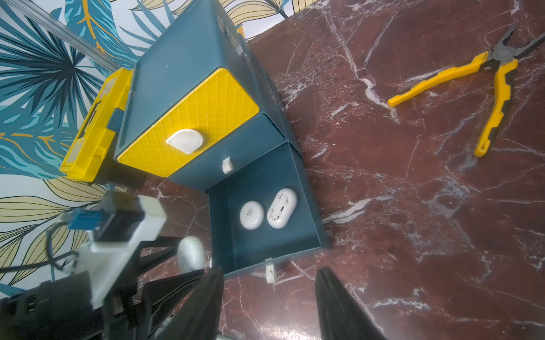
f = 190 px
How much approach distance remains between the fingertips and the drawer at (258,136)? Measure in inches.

8.0 inches ahead.

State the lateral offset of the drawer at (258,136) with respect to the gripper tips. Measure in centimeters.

Looks like 1.5 centimeters to the left.

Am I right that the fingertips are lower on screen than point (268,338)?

No.

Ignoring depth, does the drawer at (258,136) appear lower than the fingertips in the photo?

No.

